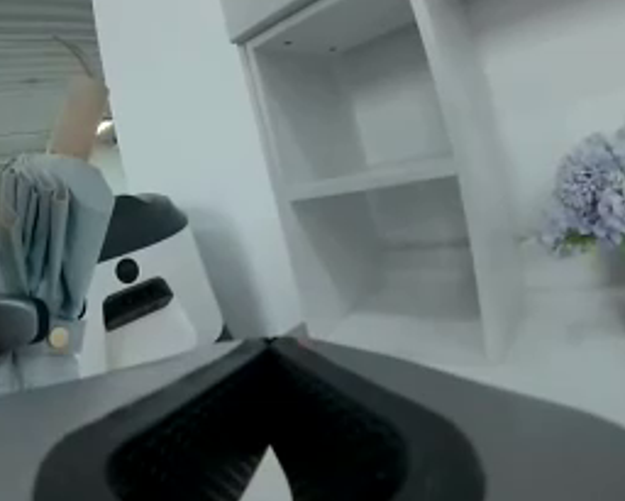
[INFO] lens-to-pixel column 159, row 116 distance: 1.12 m
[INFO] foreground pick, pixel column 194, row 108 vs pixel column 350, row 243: Pixel column 350, row 243
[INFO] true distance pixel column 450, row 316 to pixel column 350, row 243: 0.21 m
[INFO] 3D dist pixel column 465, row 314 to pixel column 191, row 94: 0.91 m
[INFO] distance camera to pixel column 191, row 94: 0.98 m
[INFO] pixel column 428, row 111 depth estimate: 0.61 m
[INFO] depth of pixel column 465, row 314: 0.57 m
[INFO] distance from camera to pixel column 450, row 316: 0.58 m
